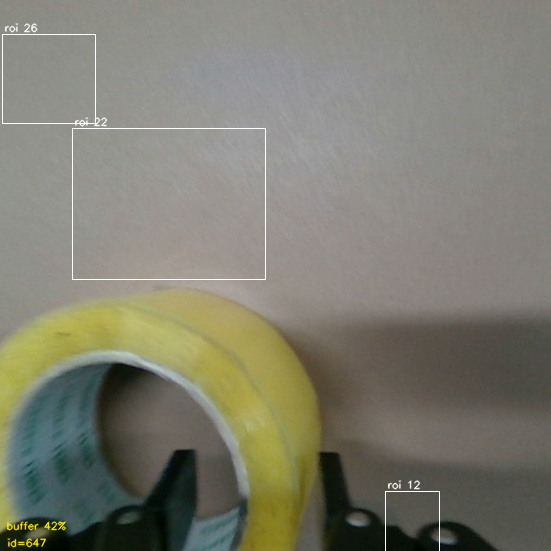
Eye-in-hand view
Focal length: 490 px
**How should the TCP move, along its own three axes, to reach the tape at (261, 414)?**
0.3 centimetres to the right, 3.2 centimetres up, 2.5 centimetres back

